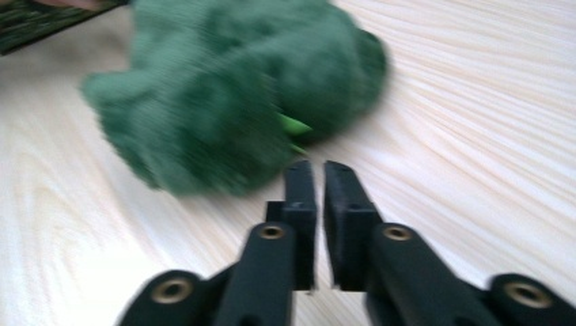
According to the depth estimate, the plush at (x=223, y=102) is 12.6 cm from the camera.
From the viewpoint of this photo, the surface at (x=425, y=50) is 21.8 cm away.
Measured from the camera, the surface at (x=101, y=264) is 15.0 cm away.
